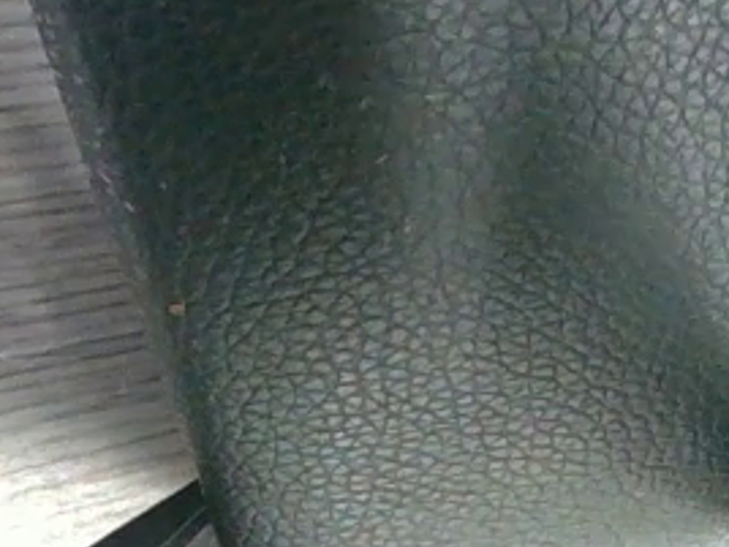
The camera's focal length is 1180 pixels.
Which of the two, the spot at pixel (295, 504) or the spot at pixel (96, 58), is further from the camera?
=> The spot at pixel (295, 504)
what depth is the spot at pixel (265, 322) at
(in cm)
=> About 10cm
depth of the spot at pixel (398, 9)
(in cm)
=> About 9cm
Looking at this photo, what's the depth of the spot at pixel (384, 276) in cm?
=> About 10cm
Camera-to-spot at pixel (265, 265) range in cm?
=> About 10cm
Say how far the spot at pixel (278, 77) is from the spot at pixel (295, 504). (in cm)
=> About 5cm
